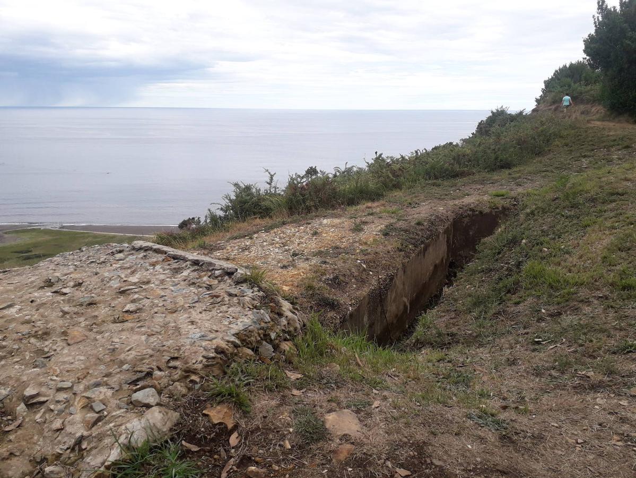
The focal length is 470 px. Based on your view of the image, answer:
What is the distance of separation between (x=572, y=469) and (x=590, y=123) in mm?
15884

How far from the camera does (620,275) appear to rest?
17.6 feet

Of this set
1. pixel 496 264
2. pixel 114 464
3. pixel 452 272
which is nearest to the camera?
pixel 114 464

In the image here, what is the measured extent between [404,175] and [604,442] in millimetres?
10184

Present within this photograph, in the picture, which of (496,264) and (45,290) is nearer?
(45,290)

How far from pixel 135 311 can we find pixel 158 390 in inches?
48.6

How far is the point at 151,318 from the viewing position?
398 cm

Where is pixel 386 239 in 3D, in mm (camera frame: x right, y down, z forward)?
(1127, 4, 7664)

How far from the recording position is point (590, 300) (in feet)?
16.8

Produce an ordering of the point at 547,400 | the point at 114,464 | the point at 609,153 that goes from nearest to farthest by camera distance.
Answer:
the point at 114,464
the point at 547,400
the point at 609,153

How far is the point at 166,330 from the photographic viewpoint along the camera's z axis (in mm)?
3783

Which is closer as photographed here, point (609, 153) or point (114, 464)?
point (114, 464)

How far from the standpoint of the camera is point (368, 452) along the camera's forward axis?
108 inches

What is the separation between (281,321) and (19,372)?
2035 mm

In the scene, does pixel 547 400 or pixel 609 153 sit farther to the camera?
pixel 609 153

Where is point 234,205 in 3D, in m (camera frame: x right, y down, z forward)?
(-2.05, -0.83, 11.46)

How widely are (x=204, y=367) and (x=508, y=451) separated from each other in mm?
2065

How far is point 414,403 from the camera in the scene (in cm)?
334

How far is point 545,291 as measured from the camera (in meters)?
5.64

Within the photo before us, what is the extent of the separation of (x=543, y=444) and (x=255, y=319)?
2.31 meters

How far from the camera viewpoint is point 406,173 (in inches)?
495

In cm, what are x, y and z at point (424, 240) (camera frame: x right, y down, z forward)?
(180, 3, 790)

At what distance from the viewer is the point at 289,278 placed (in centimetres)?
604
